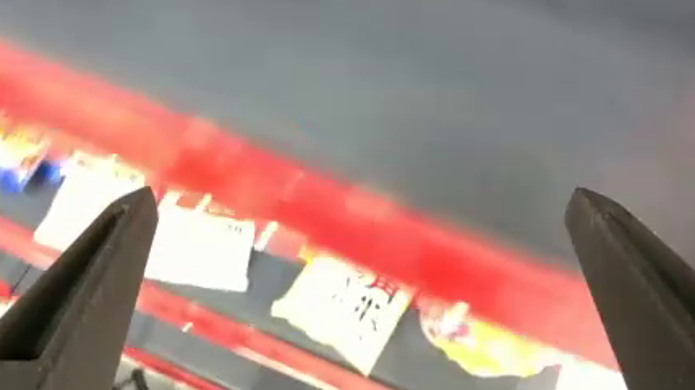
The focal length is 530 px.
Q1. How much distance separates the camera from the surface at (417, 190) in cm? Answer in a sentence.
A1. The surface at (417, 190) sits about 22.6 cm away.

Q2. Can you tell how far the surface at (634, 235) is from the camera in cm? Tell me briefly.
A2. 10.7 cm.

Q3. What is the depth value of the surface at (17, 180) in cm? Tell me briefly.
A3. Looks like 63.8 cm.

